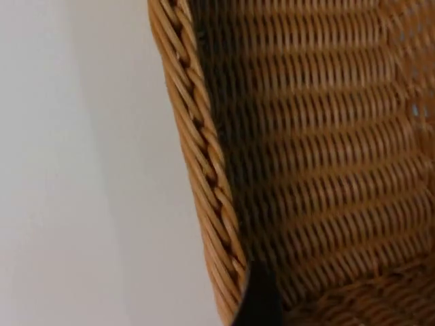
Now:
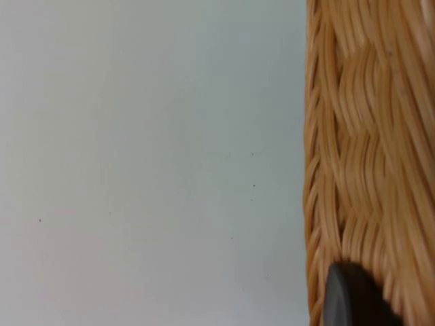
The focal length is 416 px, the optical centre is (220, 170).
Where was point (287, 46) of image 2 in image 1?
out of view
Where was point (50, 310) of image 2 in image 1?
out of view
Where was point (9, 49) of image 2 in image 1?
out of view
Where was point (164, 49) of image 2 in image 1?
out of view
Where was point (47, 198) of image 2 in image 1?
out of view
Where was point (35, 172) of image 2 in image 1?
out of view
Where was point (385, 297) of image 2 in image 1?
on the gripper
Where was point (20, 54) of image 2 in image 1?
out of view
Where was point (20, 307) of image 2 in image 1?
out of view
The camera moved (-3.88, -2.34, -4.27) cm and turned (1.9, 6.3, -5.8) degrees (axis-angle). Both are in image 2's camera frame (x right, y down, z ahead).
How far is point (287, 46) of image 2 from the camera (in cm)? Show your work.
Same point in image 1: out of view, so can't triangulate
Depth ≈ 30.0 cm
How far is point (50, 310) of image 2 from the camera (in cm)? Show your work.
Same point in image 1: out of view, so can't triangulate
Depth ≈ 21.9 cm
